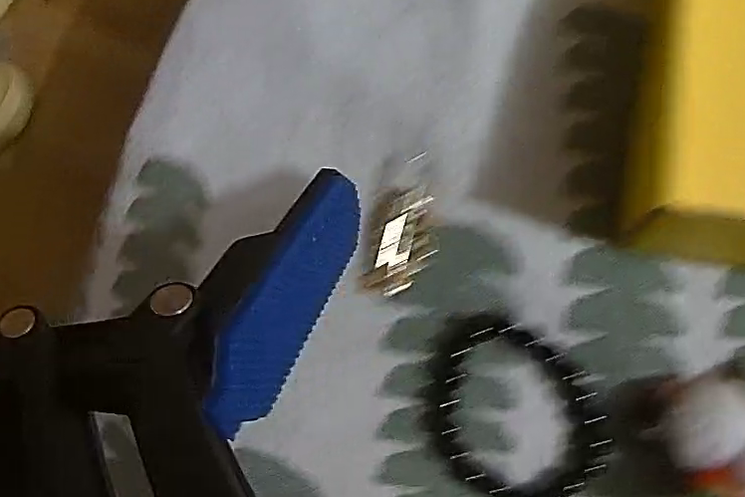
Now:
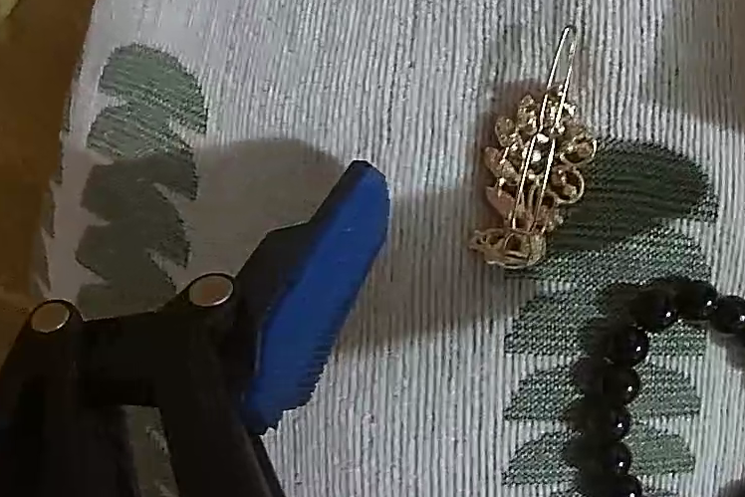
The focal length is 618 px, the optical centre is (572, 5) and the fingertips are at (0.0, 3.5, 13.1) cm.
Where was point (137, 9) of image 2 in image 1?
[163, 131]
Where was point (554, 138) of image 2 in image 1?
[416, 219]
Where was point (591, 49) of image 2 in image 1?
[439, 167]
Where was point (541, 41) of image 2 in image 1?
[408, 162]
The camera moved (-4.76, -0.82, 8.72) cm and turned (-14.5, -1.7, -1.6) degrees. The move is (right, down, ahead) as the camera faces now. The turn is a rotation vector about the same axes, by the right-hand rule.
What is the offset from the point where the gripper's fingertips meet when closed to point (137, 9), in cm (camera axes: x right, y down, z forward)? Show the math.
In image 1: (163, 131)
Lens distortion: too large to triangulate
Estimated depth: about 14.3 cm
Right of the camera: about -12.3 cm
Down from the camera: about 0.1 cm
From the fingertips = (right, down, depth) - fingertips = (-12.3, 0.1, 14.3) - (0.0, 3.5, 13.1) = (-12.3, -3.4, 1.2) cm
Between the fingers? no
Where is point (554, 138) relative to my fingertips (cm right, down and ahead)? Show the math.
In image 1: (416, 219)
Lens distortion: too large to triangulate
Estimated depth: about 13.2 cm
Right of the camera = (x - centre x) * depth / focal length = (554 - 572) * 13.2 / 618 = -0.4 cm
Down from the camera = (y - centre y) * depth / focal length = (138 - 5) * 13.2 / 618 = 2.8 cm
From the fingertips = (right, down, depth) - fingertips = (-0.4, 2.8, 13.2) - (0.0, 3.5, 13.1) = (-0.4, -0.7, 0.1) cm
Between the fingers? yes
